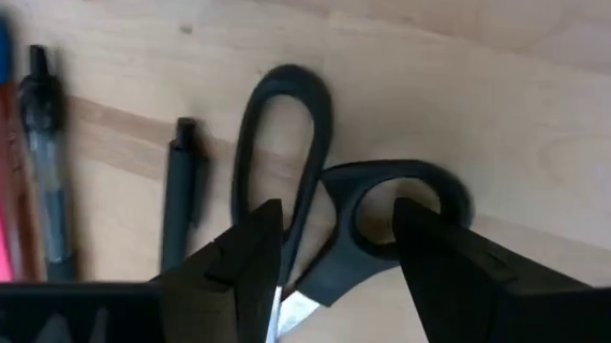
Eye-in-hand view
Sideways and up-down adjustment to point the claw at the small black-handled scissors, in cm? Use signs: + is right and down. -> (+0.5, +1.6)
